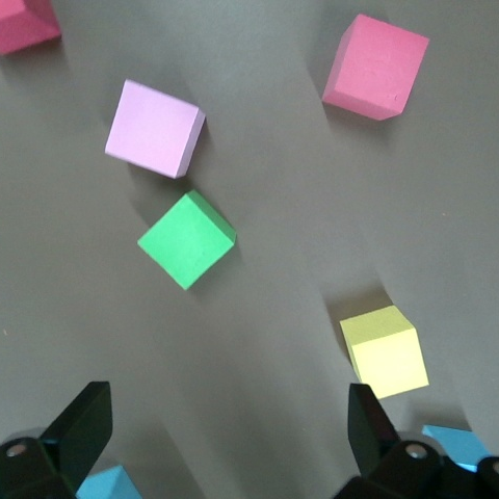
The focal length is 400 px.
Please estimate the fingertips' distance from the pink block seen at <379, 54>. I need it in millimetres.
289 mm

